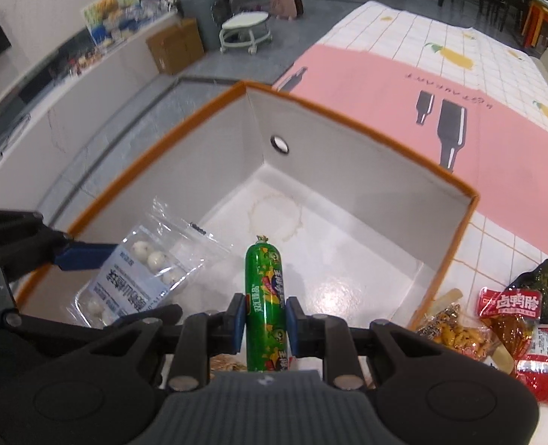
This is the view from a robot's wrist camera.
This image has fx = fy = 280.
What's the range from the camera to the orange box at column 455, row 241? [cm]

Its depth is about 14cm.

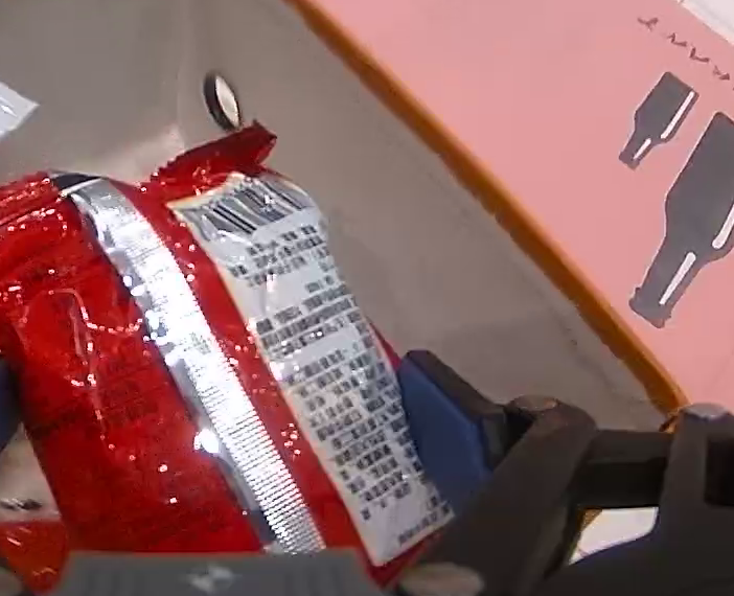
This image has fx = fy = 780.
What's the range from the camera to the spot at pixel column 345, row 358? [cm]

Its depth is about 13cm.

